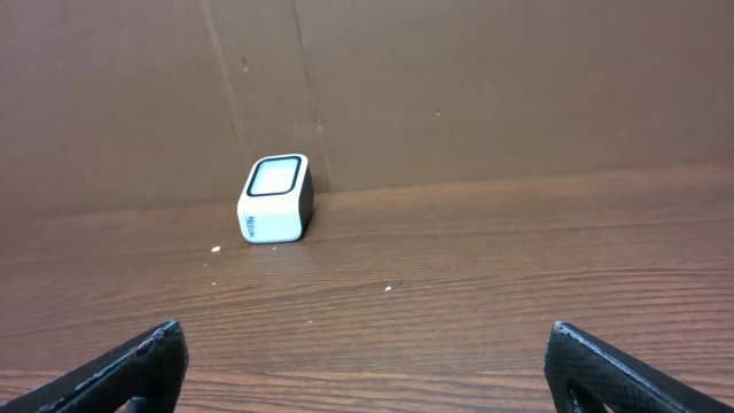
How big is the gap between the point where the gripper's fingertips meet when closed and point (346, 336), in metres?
0.264

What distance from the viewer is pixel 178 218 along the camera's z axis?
0.653 metres

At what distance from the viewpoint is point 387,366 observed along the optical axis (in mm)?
308

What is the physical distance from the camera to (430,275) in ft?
1.330

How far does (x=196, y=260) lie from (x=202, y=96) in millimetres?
284

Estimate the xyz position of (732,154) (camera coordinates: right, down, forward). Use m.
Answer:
(0.541, -0.074, 0.541)

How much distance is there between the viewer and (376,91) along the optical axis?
0.577 meters

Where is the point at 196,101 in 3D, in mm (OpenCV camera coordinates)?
(-282, -175, 626)

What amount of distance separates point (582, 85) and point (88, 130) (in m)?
0.835

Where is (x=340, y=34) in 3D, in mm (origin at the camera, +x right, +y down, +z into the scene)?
(-35, -252, 551)

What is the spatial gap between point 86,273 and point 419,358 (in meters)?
0.491

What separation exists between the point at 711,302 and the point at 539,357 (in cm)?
16.5

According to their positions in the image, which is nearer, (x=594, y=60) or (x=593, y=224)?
(x=593, y=224)

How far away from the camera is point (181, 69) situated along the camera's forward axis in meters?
0.606

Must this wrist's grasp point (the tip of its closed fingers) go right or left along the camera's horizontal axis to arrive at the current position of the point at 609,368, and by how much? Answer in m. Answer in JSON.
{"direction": "right", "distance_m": 0.047}

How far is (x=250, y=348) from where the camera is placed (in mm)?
349

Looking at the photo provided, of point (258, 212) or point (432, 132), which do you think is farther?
point (432, 132)

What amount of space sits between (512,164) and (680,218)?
8.90 inches

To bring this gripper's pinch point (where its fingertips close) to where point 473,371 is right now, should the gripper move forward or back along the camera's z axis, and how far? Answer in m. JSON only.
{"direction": "forward", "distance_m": 0.196}

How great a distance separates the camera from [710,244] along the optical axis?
38.1cm

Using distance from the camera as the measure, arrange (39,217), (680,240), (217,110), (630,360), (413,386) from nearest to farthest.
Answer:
(630,360)
(413,386)
(680,240)
(217,110)
(39,217)

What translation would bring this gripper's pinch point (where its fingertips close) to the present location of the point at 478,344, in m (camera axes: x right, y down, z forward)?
(0.098, 0.084, 0.218)

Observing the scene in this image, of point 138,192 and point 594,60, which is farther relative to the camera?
point 138,192

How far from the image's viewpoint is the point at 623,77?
0.520m

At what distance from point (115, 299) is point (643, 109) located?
760mm

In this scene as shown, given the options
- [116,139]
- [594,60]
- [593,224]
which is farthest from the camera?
[116,139]

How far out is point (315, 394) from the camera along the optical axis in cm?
29.4
